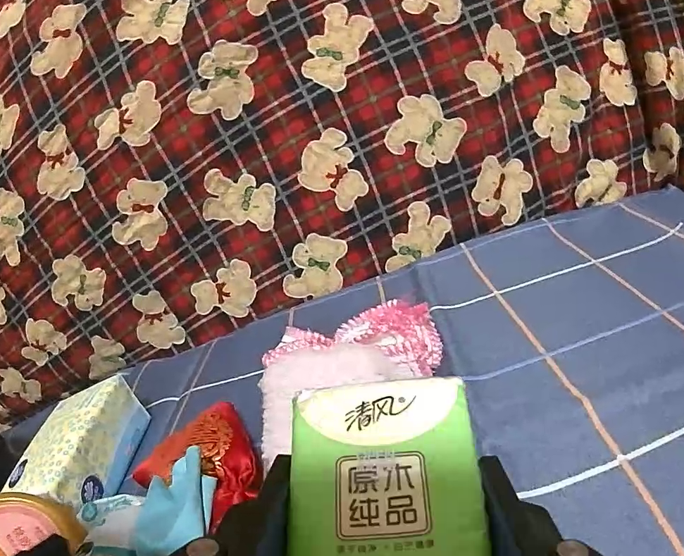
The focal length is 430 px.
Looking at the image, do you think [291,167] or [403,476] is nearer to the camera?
[403,476]

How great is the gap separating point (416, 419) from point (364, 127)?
33.3 centimetres

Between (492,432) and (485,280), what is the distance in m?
0.173

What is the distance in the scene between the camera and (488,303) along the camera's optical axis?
31.2 cm

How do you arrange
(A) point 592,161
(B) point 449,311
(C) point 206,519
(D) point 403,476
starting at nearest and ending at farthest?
(D) point 403,476, (C) point 206,519, (B) point 449,311, (A) point 592,161

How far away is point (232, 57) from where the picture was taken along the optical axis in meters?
0.350

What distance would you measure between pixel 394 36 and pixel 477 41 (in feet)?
0.250

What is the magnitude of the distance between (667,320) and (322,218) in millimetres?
310

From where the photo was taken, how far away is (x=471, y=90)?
0.368 m

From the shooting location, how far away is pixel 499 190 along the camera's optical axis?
1.330ft

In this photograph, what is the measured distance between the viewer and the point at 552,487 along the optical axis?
0.499 feet

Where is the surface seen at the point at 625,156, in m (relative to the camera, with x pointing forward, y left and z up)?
(0.388, -0.300, 0.148)

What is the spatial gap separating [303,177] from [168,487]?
0.295 metres

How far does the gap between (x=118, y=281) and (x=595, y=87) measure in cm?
53.2

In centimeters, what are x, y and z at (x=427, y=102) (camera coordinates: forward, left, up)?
(37.6, -7.5, 16.6)

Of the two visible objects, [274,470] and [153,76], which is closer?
[274,470]

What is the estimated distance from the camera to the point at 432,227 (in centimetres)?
42.4

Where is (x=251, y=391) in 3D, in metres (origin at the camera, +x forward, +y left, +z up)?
(0.322, 0.071, -0.086)

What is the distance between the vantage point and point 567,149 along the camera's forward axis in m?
0.389

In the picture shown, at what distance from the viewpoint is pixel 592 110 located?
14.63 inches

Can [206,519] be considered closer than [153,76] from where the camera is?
Yes

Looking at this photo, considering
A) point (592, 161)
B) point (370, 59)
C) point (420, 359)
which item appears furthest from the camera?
point (592, 161)

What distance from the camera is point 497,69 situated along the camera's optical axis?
359 millimetres
